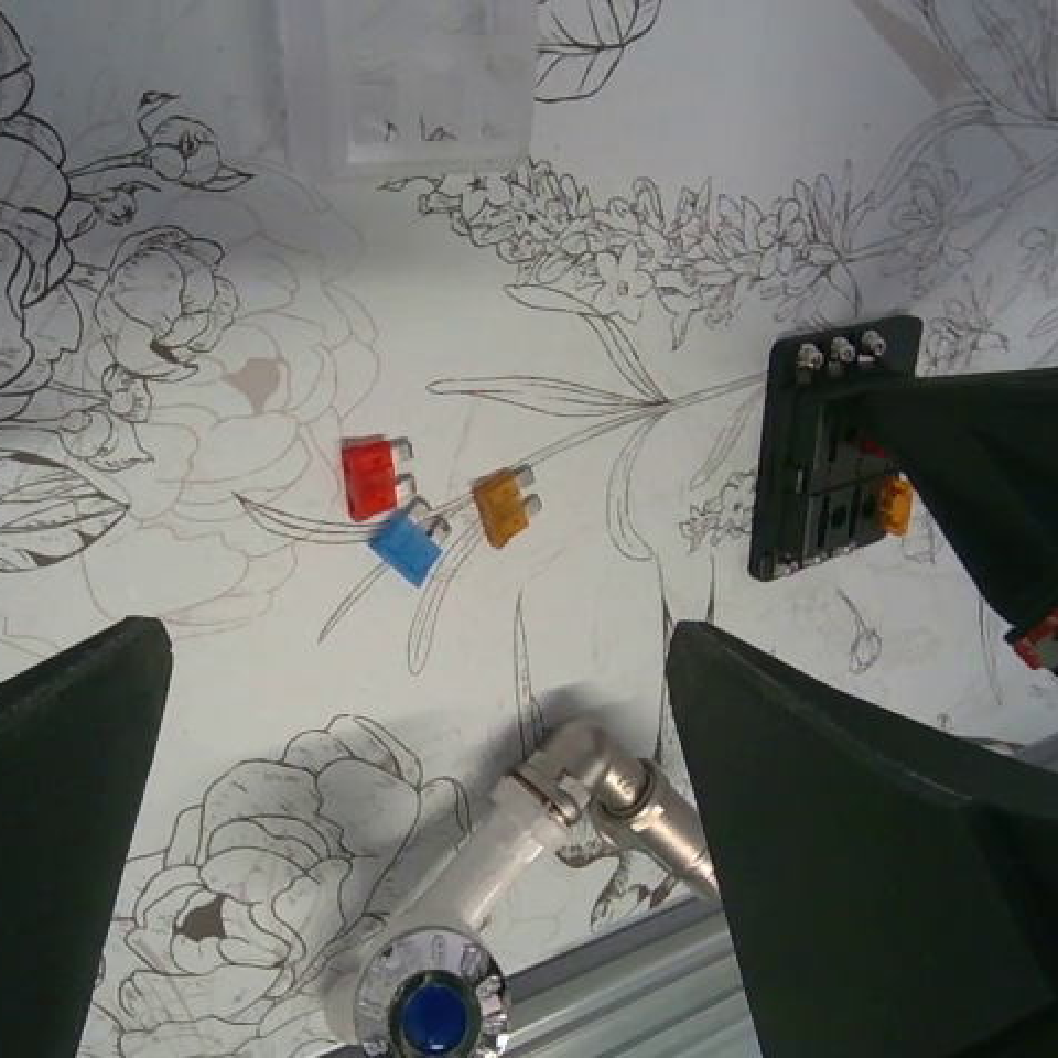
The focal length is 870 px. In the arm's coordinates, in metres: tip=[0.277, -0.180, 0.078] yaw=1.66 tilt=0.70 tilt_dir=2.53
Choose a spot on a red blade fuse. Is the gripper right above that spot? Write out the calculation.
Red blade fuse: at (369, 457)
Going straight down, the gripper lands at: (257, 511)
Offset right in the picture ~ 0.028 m
Offset up in the picture ~ 0.011 m
Picture right, in the arm's axes = (cos(yaw), sin(yaw)) = (cos(1.66), sin(1.66)) = (-0.089, 0.996)
Picture up, in the arm's axes = (-sin(yaw), cos(yaw)) = (-0.996, -0.089)
Move = offset right * picture right + offset up * picture up = 0.028 * (-0.089, 0.996) + 0.011 * (-0.996, -0.089) = (-0.013, 0.027) m
Goal = tip + move = (0.277, -0.180) + (-0.013, 0.027) = (0.264, -0.153) m
Length of the move = sqrt((-0.013)**2 + 0.027**2) = 0.030 m
Lined up (within 0.02 m)? 0.030 >= 0.02, so no
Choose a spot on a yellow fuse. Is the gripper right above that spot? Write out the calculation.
Yellow fuse: at (501, 501)
Going straight down, the gripper lands at: (257, 511)
Offset right in the picture ~ 0.069 m
Offset up in the picture ~ -0.008 m
Picture right, in the arm's axes = (cos(yaw), sin(yaw)) = (cos(1.66), sin(1.66)) = (-0.089, 0.996)
Picture up, in the arm's axes = (-sin(yaw), cos(yaw)) = (-0.996, -0.089)
Move = offset right * picture right + offset up * picture up = 0.069 * (-0.089, 0.996) + (-0.008) * (-0.996, -0.089) = (0.002, 0.069) m
Goal = tip + move = (0.277, -0.180) + (0.002, 0.069) = (0.279, -0.111) m
Length of the move = sqrt(0.002**2 + 0.069**2) = 0.069 m
Lined up (within 0.02 m)? 0.069 >= 0.02, so no
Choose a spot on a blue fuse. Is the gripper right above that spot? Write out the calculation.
Blue fuse: at (404, 541)
Going straight down, the gripper lands at: (257, 511)
Offset right in the picture ~ 0.038 m
Offset up in the picture ~ -0.014 m
Picture right, in the arm's axes = (cos(yaw), sin(yaw)) = (cos(1.66), sin(1.66)) = (-0.089, 0.996)
Picture up, in the arm's axes = (-sin(yaw), cos(yaw)) = (-0.996, -0.089)
Move = offset right * picture right + offset up * picture up = 0.038 * (-0.089, 0.996) + (-0.014) * (-0.996, -0.089) = (0.011, 0.039) m
Goal = tip + move = (0.277, -0.180) + (0.011, 0.039) = (0.288, -0.141) m
Length of the move = sqrt(0.011**2 + 0.039**2) = 0.041 m
Lined up (within 0.02 m)? 0.041 >= 0.02, so no
